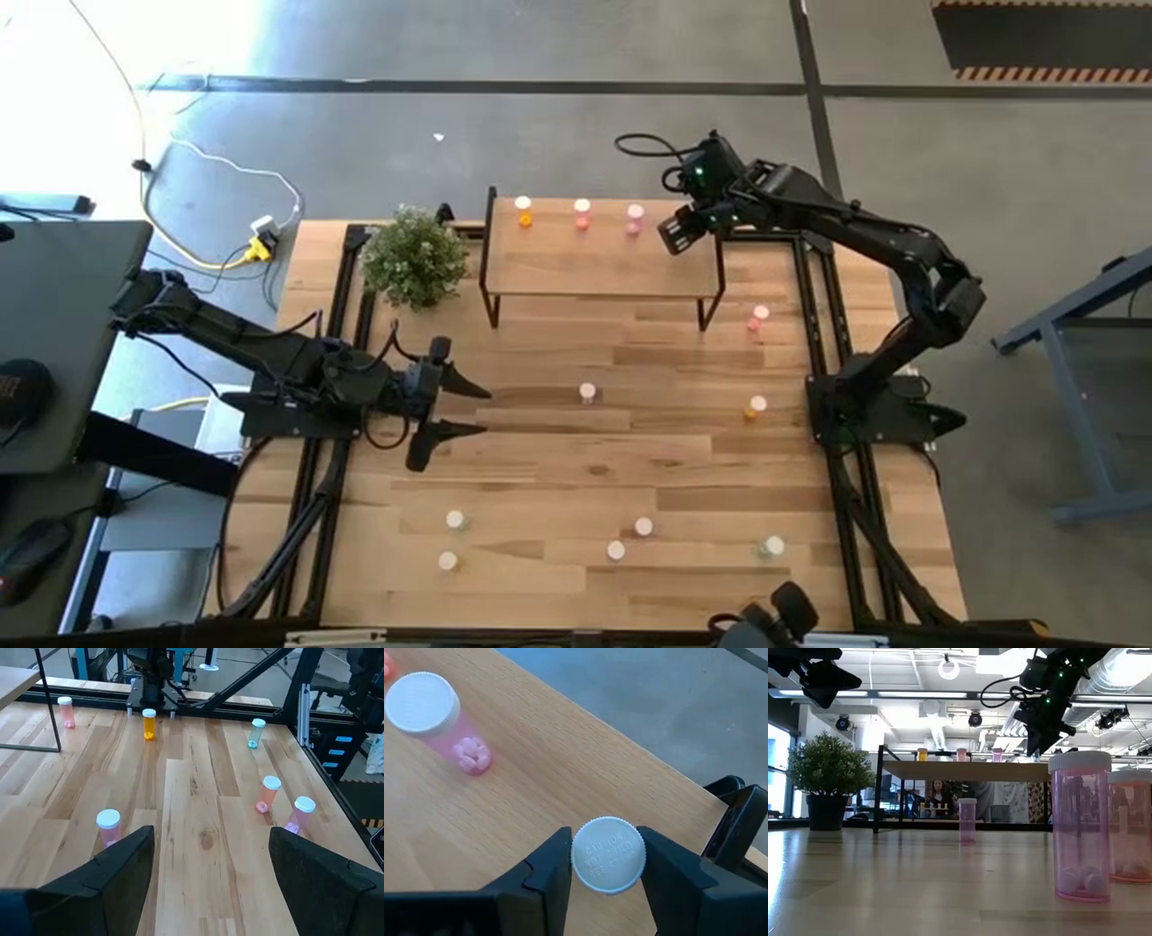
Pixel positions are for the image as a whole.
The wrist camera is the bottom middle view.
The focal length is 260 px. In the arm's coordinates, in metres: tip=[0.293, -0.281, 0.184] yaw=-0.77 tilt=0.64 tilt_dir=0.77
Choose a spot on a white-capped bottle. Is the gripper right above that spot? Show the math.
White-capped bottle: at (608, 853)
Going straight down, the gripper lands at: (609, 836)
Offset right in the picture ≈ -0.002 m
Offset up in the picture ≈ -0.008 m
Picture right, in the arm's axes = (cos(yaw), sin(yaw)) = (cos(-0.77), sin(-0.77)) = (0.718, -0.696)
Picture up, in the arm's axes = (-sin(yaw), cos(yaw)) = (0.696, 0.718)
Move = offset right × picture right + offset up × picture up = -0.002 × (0.718, -0.696) + (-0.008) × (0.696, 0.718) = (-0.007, -0.004) m
Target = tip + move = (0.293, -0.281) + (-0.007, -0.004) = (0.286, -0.285) m
Distance to move = √((-0.007)² + (-0.004)²) = 0.008 m
Lined up (within 0.02 m)? 0.008 < 0.02, so yes
